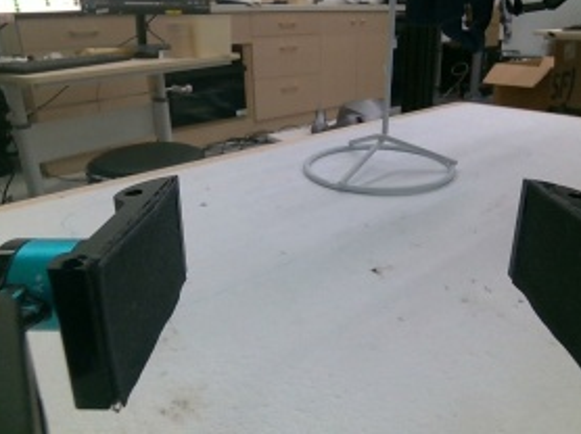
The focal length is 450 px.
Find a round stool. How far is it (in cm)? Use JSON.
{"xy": [147, 157], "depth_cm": 123.0}
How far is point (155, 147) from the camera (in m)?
1.315
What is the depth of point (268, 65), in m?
3.038
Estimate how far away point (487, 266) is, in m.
0.254
